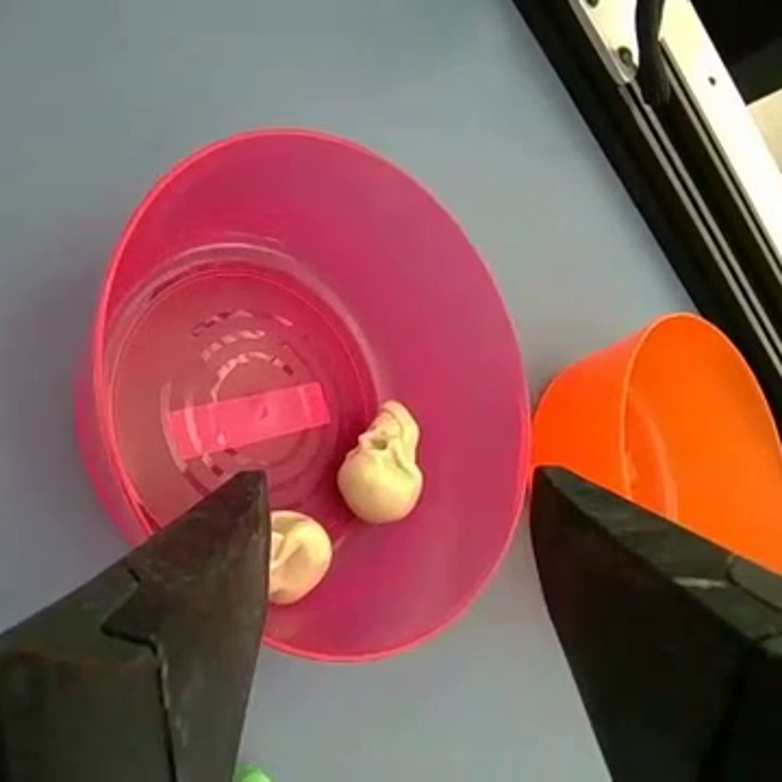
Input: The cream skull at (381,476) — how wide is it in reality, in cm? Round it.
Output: 2 centimetres
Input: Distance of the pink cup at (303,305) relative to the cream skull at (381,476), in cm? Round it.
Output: 6 centimetres
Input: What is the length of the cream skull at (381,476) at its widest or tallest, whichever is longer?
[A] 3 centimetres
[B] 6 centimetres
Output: [A]
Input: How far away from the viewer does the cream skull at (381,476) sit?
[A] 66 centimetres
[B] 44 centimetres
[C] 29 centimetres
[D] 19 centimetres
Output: [D]
